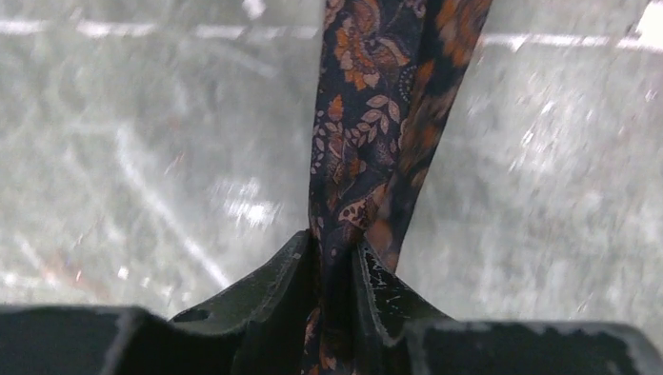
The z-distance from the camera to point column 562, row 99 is 133 millimeters.
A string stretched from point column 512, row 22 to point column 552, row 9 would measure 12 millimeters.
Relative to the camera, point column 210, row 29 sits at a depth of 140 millimeters.
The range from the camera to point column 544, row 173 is 143 millimeters.
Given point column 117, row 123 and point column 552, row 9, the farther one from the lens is point column 117, row 123.
